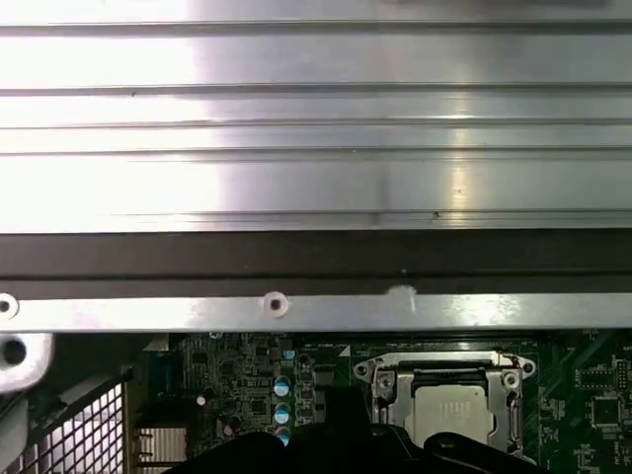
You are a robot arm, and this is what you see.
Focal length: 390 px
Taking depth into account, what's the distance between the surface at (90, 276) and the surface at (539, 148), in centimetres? Around 25.2 centimetres.
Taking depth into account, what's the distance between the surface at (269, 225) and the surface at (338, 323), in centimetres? Around 17.4 centimetres.
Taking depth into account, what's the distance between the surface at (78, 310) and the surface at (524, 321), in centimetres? Around 8.2 centimetres.
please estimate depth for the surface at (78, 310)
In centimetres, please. Around 7.1 centimetres.
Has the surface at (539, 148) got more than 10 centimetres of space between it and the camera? Yes.
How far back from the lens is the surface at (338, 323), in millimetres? Around 71 millimetres.
